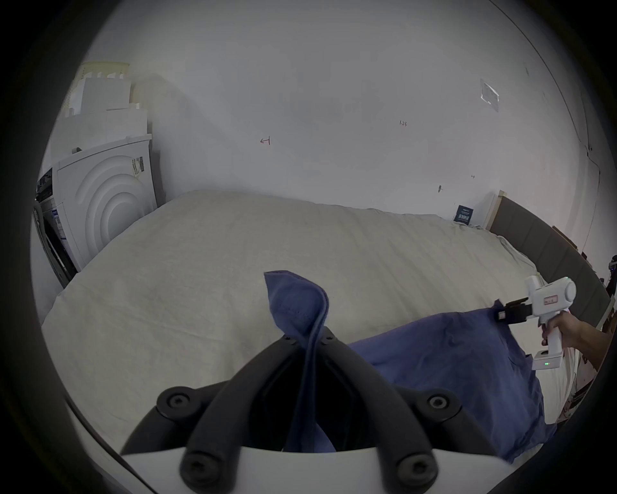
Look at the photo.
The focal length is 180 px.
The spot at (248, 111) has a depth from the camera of 0.644 metres.
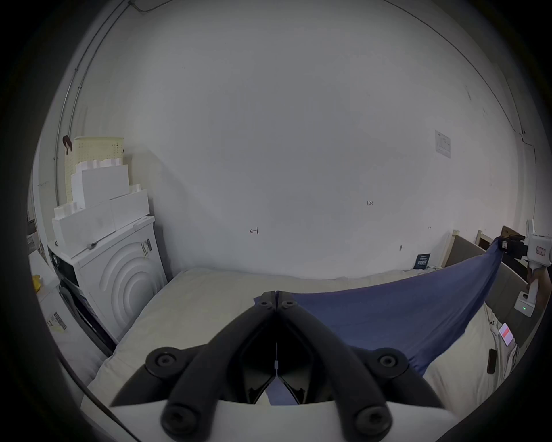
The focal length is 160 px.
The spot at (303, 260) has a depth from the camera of 0.923 metres.
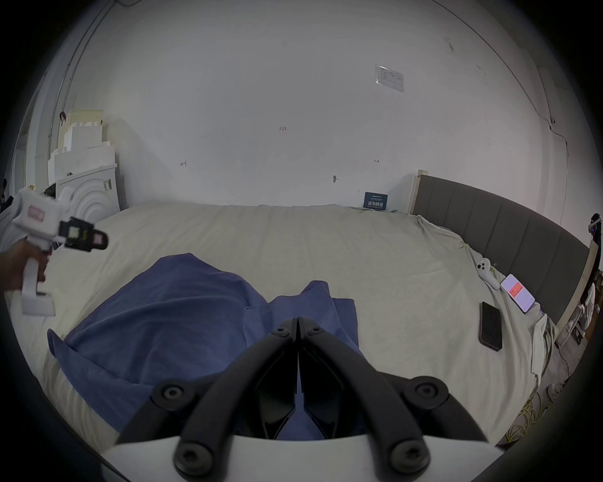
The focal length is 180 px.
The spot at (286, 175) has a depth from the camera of 1.014 metres.
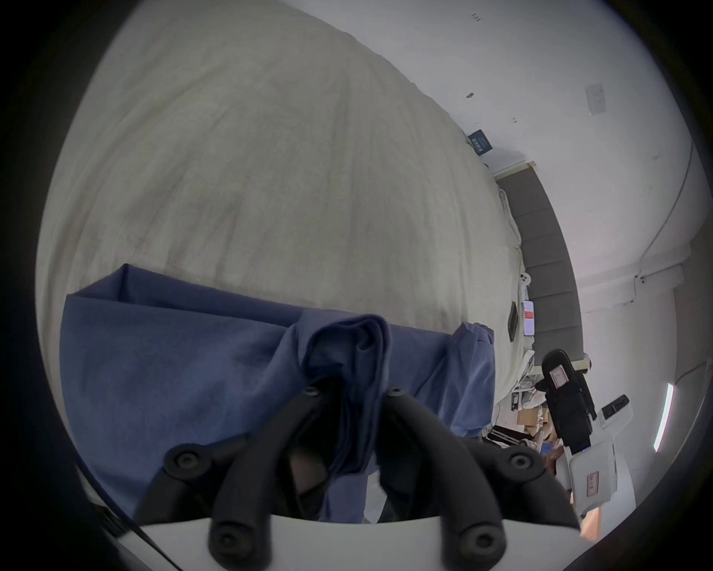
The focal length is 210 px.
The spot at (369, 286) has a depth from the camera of 0.177 metres.
